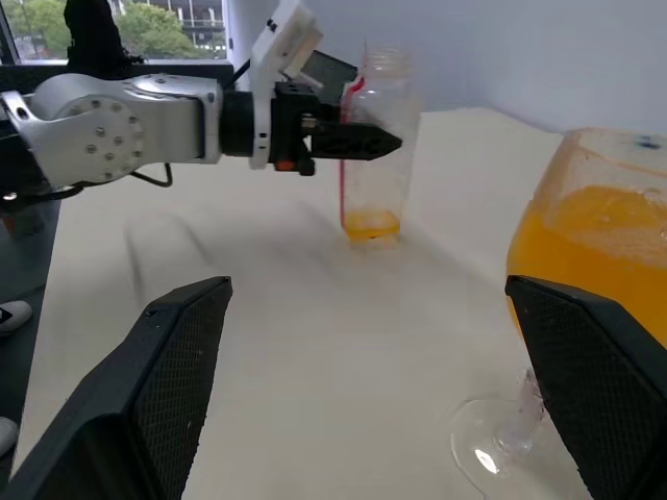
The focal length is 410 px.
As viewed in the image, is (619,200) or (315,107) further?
(315,107)

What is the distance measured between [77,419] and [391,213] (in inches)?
13.93

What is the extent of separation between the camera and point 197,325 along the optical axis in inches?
3.12

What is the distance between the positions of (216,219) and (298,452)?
26.1 centimetres

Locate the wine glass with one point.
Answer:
(594, 271)

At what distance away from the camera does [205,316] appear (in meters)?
0.084

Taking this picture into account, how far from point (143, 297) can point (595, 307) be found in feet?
1.015

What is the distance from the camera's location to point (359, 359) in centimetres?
27.6

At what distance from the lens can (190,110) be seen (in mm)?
288

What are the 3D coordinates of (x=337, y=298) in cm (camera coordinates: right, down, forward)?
(0.6, 3.8, 32.7)

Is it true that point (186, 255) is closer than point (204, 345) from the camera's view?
No

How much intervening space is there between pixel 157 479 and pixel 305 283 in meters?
0.278

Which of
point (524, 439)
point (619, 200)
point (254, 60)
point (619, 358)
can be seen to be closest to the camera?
point (619, 358)

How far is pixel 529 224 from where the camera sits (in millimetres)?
165

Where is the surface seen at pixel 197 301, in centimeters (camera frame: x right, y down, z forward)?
(-2.6, 1.0, 8.0)

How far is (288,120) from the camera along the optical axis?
1.017ft

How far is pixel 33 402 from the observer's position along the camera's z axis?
0.778 ft

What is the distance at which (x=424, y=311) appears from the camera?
320 millimetres
